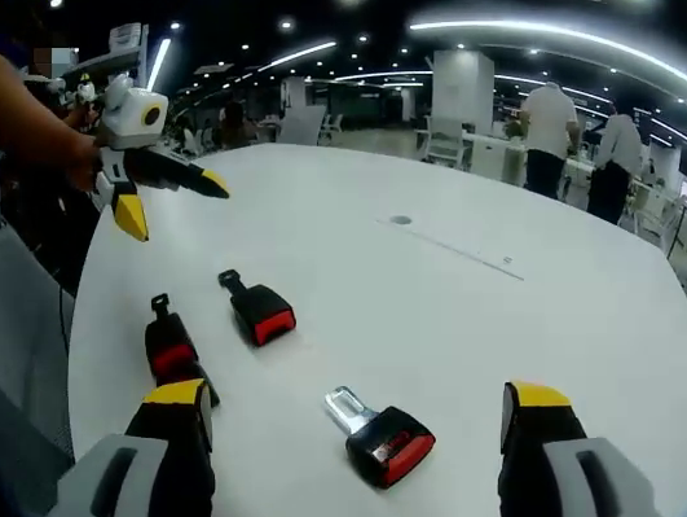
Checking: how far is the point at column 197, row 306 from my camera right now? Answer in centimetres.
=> Around 33.0 cm
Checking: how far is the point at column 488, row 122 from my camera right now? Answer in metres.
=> Around 4.557 m
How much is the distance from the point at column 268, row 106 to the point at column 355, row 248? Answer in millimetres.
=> Around 6862 mm
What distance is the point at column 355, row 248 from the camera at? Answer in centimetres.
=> Around 44.9 cm
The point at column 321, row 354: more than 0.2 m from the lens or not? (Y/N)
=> Y
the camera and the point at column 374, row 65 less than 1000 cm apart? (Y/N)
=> Y
